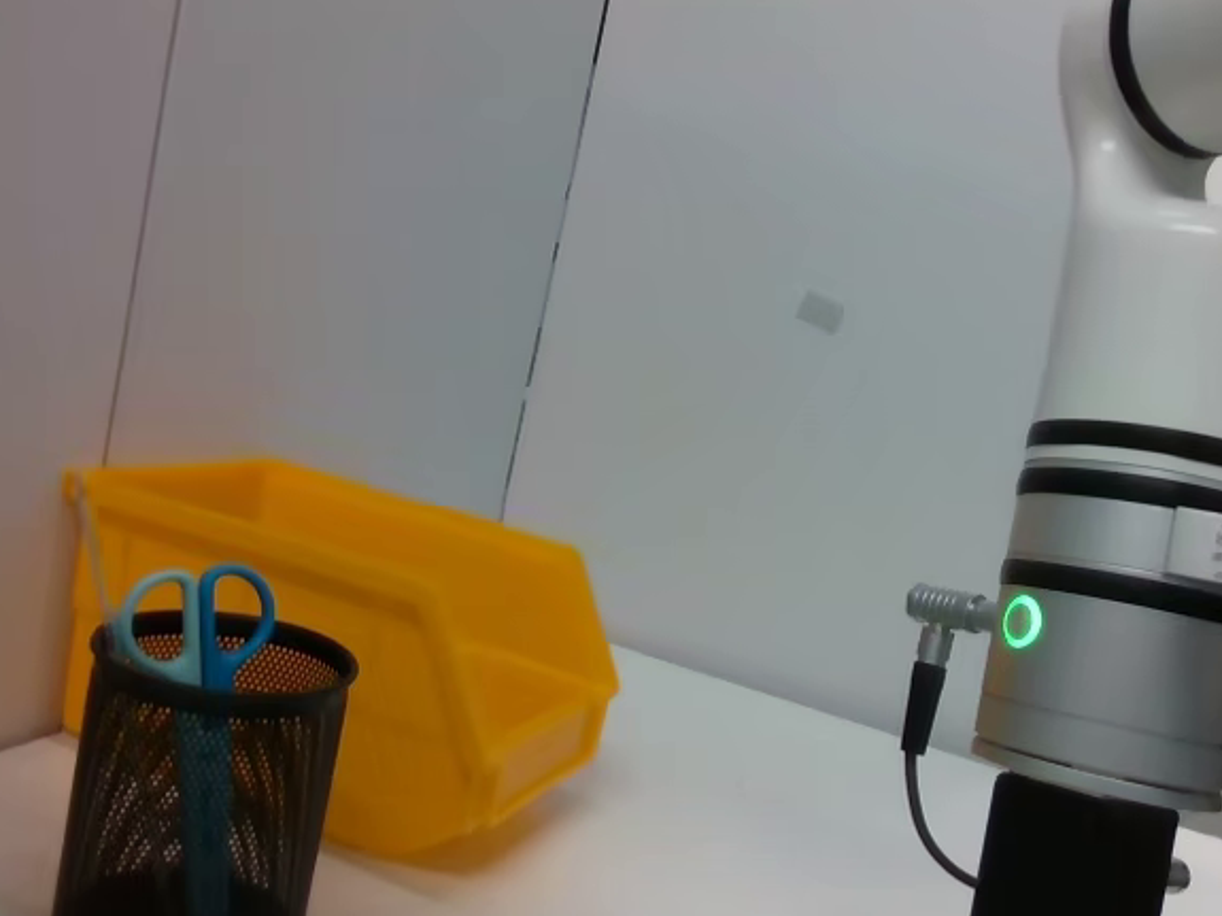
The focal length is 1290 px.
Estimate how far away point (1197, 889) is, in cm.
68.3
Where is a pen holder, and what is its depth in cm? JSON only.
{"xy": [198, 802], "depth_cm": 38.1}
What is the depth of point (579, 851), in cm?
56.1
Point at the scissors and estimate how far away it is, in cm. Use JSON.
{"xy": [202, 664], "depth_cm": 43.6}
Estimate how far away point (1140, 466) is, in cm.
30.5
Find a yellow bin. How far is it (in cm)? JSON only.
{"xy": [496, 625], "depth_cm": 61.8}
